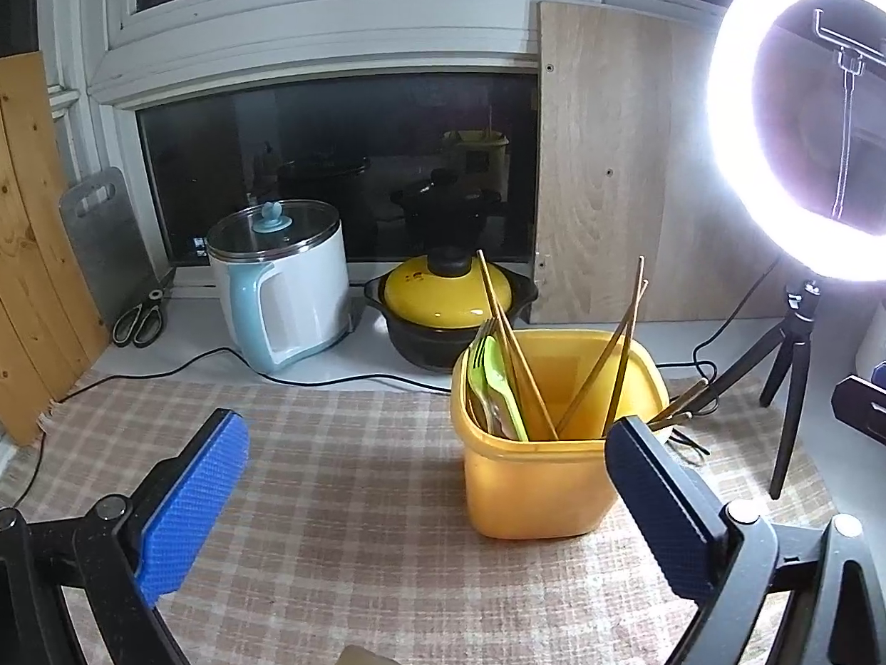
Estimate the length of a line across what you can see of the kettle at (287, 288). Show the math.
Real size ≈ 19.0 cm
Endpoints: (265, 202), (305, 358)
Size in pixels = √((305 − 265)² + (358 − 202)²) = 161 px
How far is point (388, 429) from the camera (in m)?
0.42
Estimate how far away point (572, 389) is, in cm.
33.9
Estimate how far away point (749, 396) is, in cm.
41.9
